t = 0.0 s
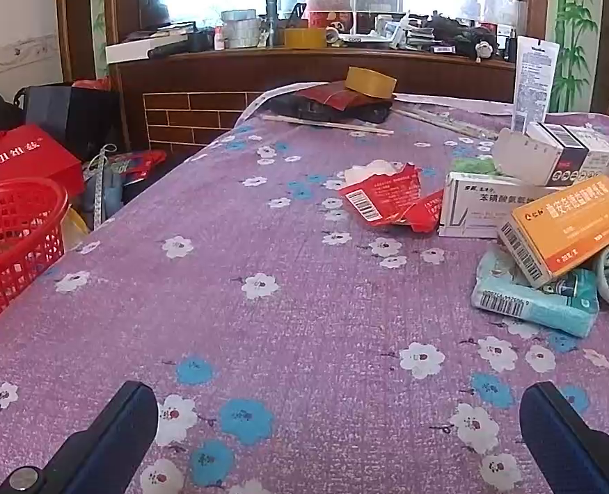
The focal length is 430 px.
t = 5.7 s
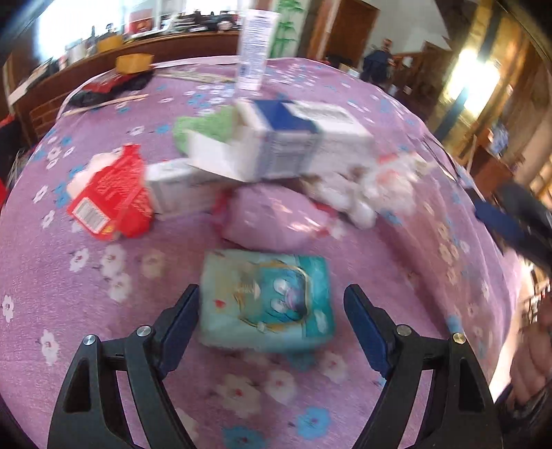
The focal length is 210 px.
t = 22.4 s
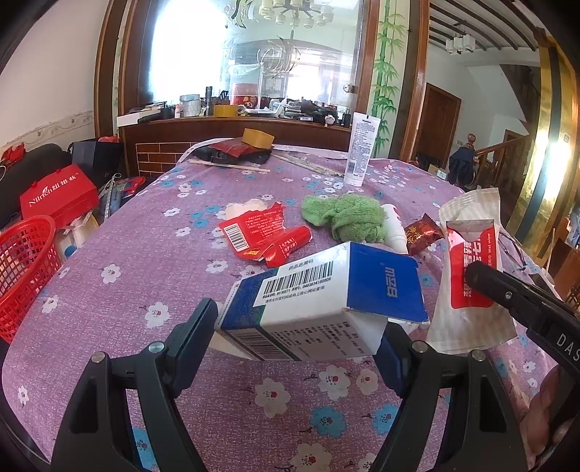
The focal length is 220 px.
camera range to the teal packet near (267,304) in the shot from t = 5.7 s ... 11.4 centimetres.
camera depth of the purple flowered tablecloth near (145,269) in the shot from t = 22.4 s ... 18.9 centimetres.
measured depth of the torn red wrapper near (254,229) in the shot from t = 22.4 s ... 24.7 centimetres.
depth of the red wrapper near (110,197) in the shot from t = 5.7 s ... 13.8 centimetres.
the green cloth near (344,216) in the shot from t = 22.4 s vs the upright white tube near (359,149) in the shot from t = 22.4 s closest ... The green cloth.
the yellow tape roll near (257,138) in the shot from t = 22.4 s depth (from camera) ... 47.8 centimetres.
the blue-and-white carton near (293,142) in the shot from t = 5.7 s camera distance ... 10.3 centimetres.
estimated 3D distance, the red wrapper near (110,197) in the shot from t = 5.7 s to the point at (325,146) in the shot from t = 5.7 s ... 17.1 centimetres.
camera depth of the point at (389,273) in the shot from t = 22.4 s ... 7.8 centimetres.
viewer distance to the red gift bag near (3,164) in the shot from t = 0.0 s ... 80.8 centimetres.
